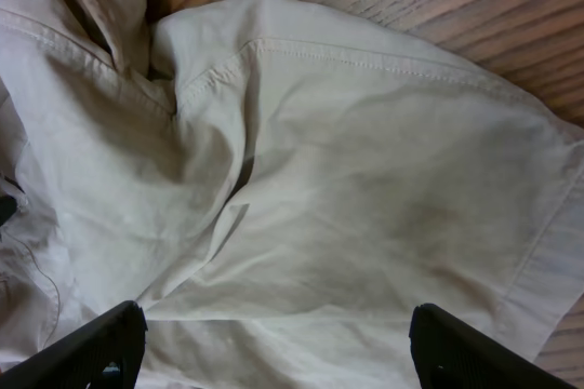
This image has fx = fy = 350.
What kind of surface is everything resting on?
A brown wood-grain surface
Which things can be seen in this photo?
A crumpled pale beige garment or cloth with stitched seams, a thin dark strand and a small dark object at the left edge, two black gripper fingers, and a wooden surface.
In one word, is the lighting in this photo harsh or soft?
Soft
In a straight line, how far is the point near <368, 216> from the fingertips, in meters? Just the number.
0.093
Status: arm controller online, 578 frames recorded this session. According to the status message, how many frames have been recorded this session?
The status message says 578 frames have been recorded this session.
